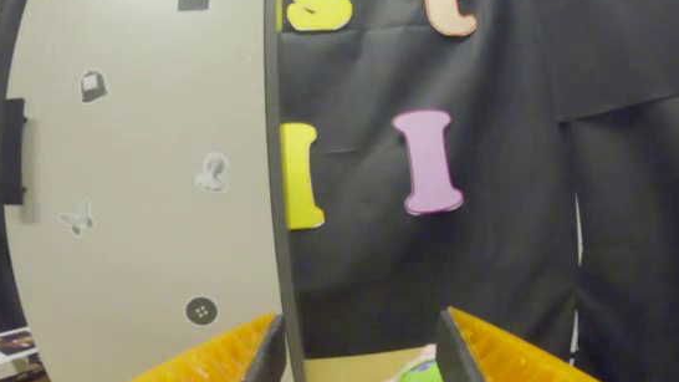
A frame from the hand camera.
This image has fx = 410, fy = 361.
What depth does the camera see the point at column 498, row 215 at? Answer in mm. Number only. 1037
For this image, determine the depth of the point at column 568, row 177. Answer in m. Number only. 1.007
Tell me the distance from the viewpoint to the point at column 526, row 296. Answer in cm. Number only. 103.6
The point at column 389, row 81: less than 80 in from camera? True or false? True.
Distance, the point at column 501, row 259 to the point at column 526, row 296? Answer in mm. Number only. 161
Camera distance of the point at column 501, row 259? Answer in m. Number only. 1.039
